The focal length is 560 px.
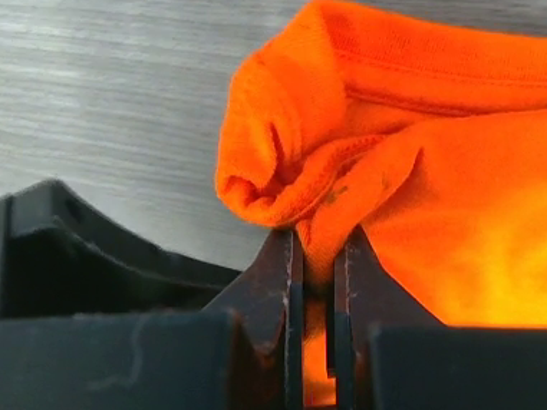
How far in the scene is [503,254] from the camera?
0.144 meters

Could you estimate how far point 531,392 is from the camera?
31 millimetres

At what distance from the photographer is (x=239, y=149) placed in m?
0.126

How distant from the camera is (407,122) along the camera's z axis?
14.6cm

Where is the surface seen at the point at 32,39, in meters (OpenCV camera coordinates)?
(-0.100, -0.070, 0.241)

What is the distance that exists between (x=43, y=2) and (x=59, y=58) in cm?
2.3

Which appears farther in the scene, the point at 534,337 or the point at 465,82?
the point at 465,82

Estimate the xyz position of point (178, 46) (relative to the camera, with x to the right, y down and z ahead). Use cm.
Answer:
(-3.5, -5.9, 21.0)

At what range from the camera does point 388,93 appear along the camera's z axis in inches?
5.67

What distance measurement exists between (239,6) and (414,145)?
0.088 m

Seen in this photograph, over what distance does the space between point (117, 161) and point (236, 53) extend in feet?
0.269

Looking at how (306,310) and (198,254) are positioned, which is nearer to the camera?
(306,310)

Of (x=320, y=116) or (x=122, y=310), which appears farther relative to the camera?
(x=122, y=310)

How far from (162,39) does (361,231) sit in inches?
4.85

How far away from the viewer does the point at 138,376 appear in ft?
0.115

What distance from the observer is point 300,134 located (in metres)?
0.131

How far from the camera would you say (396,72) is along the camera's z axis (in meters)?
0.143

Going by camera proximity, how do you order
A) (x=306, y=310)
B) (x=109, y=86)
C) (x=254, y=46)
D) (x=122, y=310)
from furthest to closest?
1. (x=109, y=86)
2. (x=254, y=46)
3. (x=122, y=310)
4. (x=306, y=310)

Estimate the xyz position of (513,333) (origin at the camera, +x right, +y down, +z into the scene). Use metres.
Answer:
(0.014, 0.008, 0.033)

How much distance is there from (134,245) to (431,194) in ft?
0.281

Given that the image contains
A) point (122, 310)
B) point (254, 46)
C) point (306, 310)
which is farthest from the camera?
point (254, 46)

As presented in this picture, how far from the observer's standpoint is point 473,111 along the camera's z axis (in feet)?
0.468

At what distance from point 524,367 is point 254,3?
17.6 centimetres
